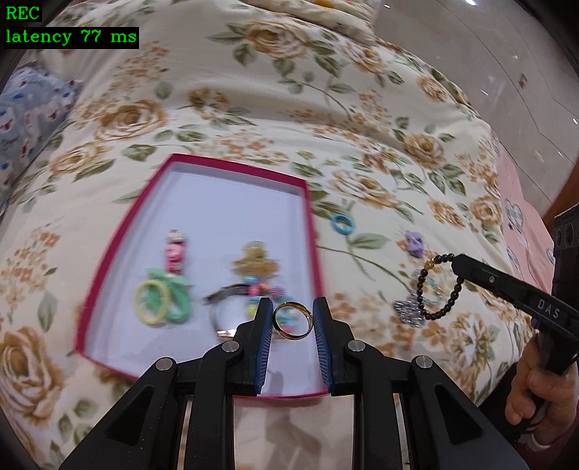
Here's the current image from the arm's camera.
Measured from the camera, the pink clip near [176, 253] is 21.2 cm away.
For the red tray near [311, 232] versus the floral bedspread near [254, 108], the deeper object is the floral bedspread.
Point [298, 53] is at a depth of 43.2 cm.
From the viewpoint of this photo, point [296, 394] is 17.0 cm away.
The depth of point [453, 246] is 41.0 cm.
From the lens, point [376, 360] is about 6.8 cm away.
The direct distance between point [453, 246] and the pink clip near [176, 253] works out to 52.0 cm.
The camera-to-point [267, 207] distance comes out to 32.0 cm.
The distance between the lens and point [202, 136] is 42.6 cm.
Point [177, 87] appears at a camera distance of 38.6 cm.
